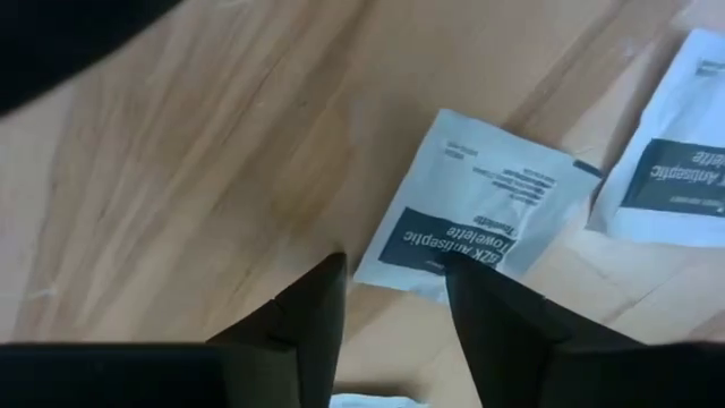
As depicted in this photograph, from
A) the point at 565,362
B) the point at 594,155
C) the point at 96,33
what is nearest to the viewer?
the point at 565,362

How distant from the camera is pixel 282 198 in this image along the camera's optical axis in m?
0.110

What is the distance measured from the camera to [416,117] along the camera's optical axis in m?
0.100

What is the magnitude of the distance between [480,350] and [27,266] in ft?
0.456

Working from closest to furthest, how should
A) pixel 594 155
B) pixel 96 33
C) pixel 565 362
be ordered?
pixel 565 362
pixel 96 33
pixel 594 155

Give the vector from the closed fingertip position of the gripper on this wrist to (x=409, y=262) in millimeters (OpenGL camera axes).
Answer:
(4, 2, -9)

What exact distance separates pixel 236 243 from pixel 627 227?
124mm

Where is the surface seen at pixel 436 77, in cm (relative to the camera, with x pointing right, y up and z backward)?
(1.9, 3.4, -9.6)

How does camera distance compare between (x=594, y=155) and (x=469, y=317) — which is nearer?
(x=469, y=317)

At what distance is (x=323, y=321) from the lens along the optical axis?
0.074 meters

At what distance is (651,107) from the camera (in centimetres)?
9.8

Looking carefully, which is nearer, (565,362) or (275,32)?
(565,362)

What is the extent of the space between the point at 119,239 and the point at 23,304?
0.153 feet

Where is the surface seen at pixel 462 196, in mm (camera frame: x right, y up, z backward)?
(29, 3, -108)

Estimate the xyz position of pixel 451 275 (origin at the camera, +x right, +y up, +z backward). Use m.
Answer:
(0.024, -0.019, -0.102)

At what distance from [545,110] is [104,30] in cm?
11.4

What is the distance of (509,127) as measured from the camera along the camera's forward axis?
0.339 feet

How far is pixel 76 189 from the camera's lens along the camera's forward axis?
4.12 inches

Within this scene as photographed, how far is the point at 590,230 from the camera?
0.386ft

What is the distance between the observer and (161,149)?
100mm

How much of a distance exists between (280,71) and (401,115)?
0.033 m

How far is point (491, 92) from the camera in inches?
3.87

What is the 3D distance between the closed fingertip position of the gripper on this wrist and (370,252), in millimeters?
11

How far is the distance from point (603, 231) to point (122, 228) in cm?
15.1

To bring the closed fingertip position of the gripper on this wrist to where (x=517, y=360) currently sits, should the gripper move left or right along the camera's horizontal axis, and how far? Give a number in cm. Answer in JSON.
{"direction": "right", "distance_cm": 1.8}

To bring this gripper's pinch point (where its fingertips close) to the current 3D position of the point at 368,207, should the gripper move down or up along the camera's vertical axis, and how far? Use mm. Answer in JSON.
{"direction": "up", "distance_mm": 19}

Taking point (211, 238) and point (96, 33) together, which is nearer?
point (96, 33)
